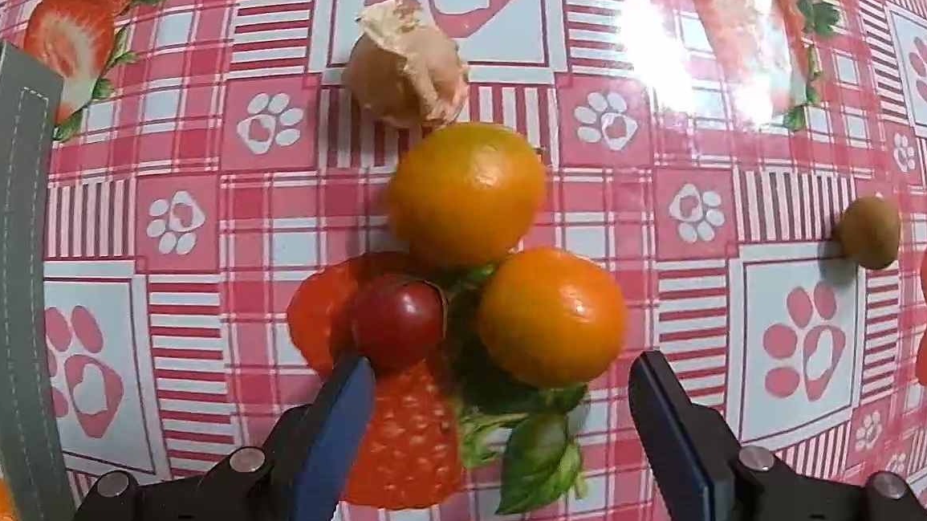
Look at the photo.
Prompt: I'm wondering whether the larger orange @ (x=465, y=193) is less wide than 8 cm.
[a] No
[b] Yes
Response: b

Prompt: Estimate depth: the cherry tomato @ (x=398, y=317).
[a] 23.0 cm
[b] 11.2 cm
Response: b

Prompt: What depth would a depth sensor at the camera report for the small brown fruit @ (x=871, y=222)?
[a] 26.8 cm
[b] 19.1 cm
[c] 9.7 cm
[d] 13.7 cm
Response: d

